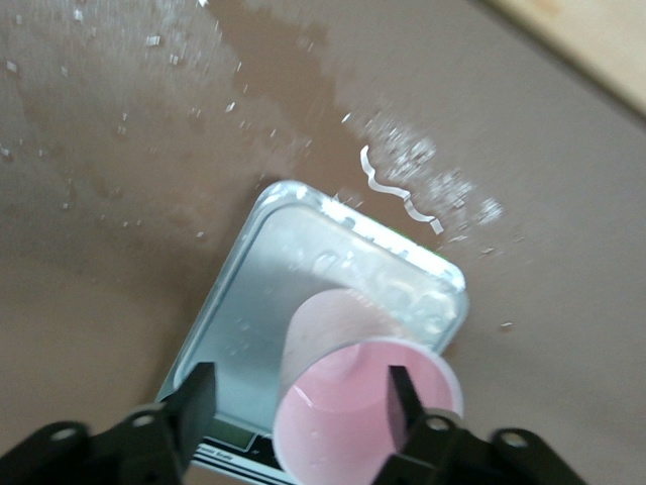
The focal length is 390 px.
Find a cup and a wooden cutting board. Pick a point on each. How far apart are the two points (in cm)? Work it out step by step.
Cup: pixel (333, 439), depth ≈ 18.4 cm
Wooden cutting board: pixel (600, 34), depth ≈ 24.0 cm
Difference in the image plane ≈ 27.7 cm
Depth difference = 24.0 - 18.4 = 5.6 cm
Total distance = √(difference in the image plane² + depth difference²) = √(27.7² + 5.6²) = 28.3 cm
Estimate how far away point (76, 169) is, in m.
0.23
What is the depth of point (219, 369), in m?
0.23
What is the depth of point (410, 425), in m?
0.12
